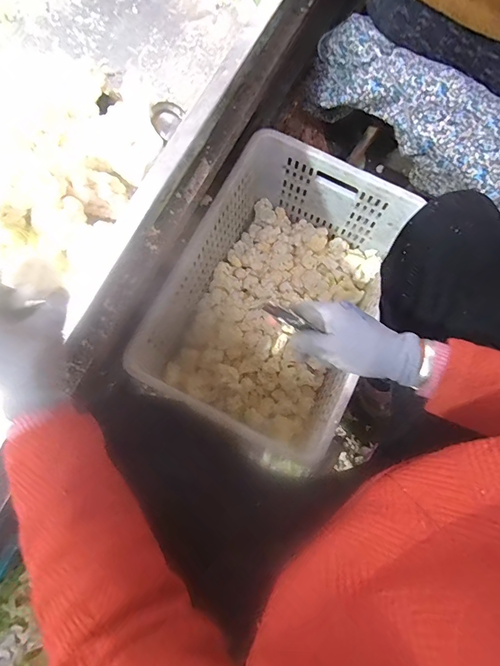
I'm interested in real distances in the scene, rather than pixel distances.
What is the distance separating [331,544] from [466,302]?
308 millimetres

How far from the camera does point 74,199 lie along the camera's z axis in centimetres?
48.1

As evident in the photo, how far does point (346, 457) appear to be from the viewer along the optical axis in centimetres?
83.2

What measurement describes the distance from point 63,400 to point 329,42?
730 mm

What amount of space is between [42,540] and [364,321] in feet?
1.082

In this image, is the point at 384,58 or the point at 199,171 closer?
the point at 199,171

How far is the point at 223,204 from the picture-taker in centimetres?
70.9

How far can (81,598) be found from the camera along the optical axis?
27.3 cm

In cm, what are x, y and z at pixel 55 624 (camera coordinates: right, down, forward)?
(-13.6, 20.5, 27.3)

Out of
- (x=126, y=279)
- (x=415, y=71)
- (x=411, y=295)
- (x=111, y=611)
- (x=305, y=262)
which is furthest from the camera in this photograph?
(x=305, y=262)

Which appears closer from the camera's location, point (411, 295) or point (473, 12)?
point (411, 295)

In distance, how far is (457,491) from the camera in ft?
0.753

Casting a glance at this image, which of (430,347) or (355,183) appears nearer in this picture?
(430,347)

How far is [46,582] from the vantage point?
0.915 feet

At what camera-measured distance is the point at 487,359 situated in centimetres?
37.0

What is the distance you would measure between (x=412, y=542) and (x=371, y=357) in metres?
0.189

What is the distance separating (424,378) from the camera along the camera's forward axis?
0.372 meters

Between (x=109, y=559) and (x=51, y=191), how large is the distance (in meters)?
0.396

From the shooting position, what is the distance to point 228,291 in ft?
2.727

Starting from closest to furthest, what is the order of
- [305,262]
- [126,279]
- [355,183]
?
[126,279], [355,183], [305,262]

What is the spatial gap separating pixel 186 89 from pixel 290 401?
0.573 metres

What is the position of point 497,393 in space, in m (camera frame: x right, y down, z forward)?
(0.220, 0.054, 0.346)

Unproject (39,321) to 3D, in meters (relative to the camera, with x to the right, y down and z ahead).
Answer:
(-0.185, -0.010, 0.343)
